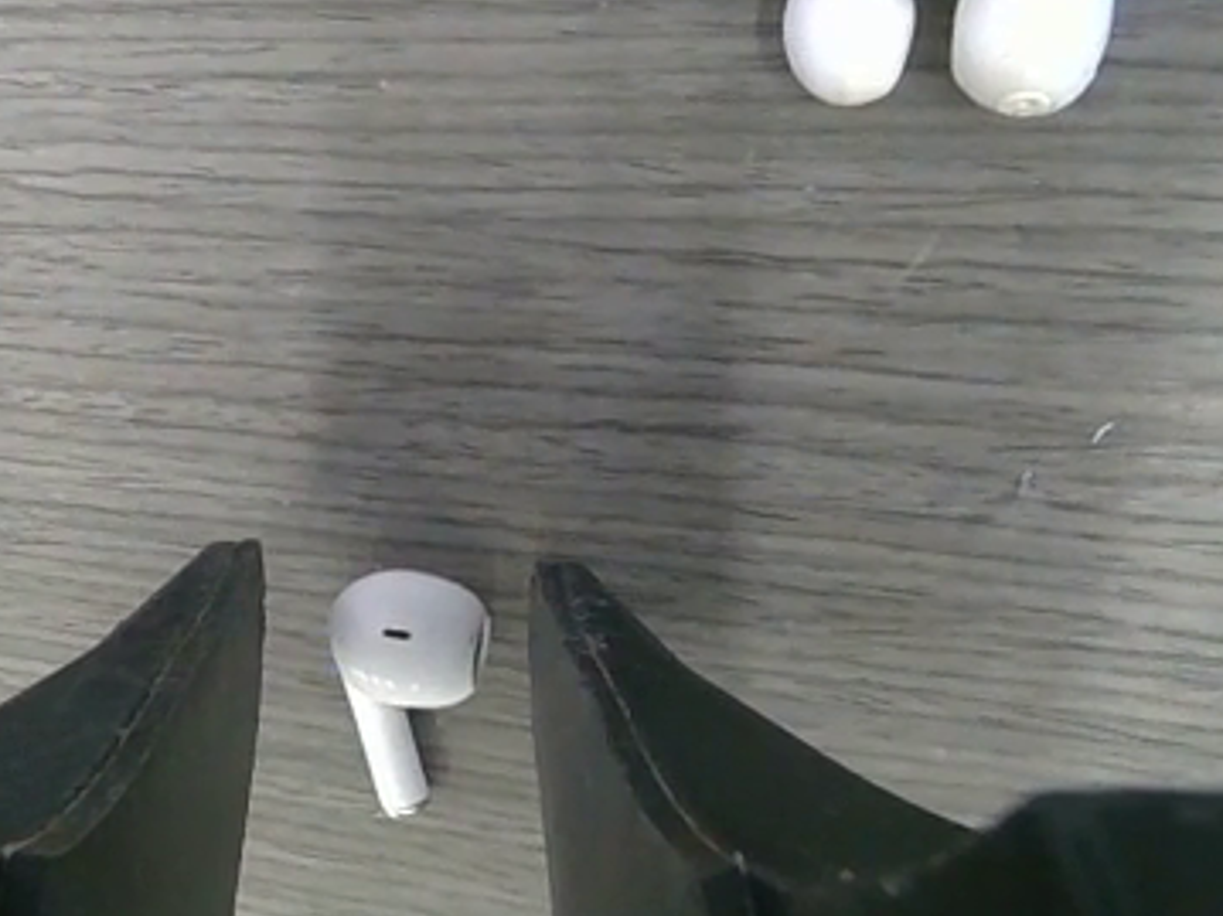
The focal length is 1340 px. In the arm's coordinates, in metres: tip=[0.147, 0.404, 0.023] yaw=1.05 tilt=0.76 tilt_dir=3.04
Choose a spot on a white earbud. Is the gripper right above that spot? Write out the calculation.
White earbud: at (407, 631)
Going straight down, the gripper lands at: (397, 601)
Offset right in the image ≈ 0.001 m
Offset up in the image ≈ -0.003 m
Image right, in the arm's axes = (cos(yaw), sin(yaw)) = (cos(1.05), sin(1.05)) = (0.498, 0.867)
Image up, in the arm's axes = (-sin(yaw), cos(yaw)) = (-0.867, 0.498)
Move = offset right · image right + offset up · image up = 0.001 · (0.498, 0.867) + (-0.003) · (-0.867, 0.498) = (0.003, -0.001) m
Goal = tip + move = (0.147, 0.404) + (0.003, -0.001) = (0.150, 0.403) m
Distance to move = √(0.003² + (-0.001)²) = 0.003 m
Lined up (within 0.02 m)? 0.003 < 0.02, so yes
